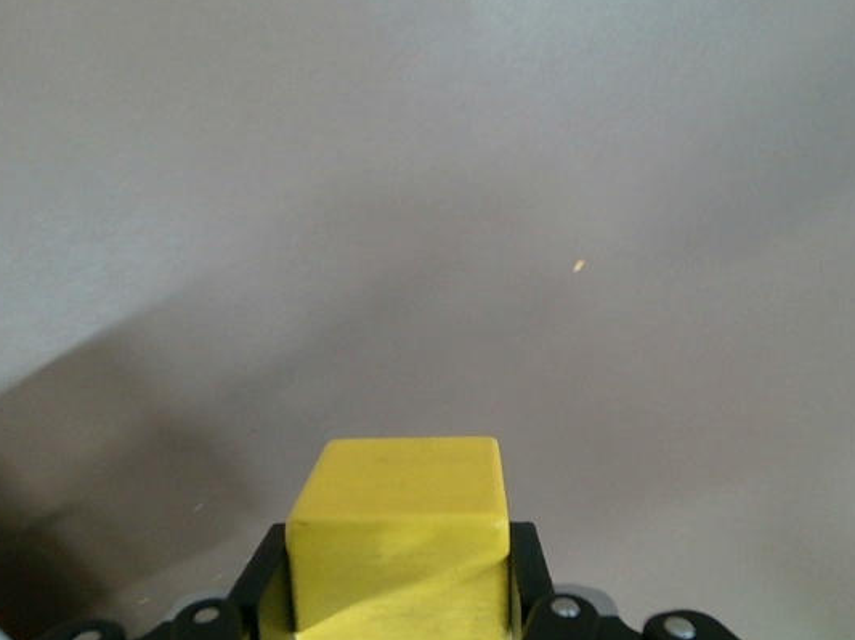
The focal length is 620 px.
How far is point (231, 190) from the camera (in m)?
0.362
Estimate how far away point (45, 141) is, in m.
0.354
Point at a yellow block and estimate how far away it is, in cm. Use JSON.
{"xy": [401, 555], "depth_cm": 13.7}
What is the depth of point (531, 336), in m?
0.390
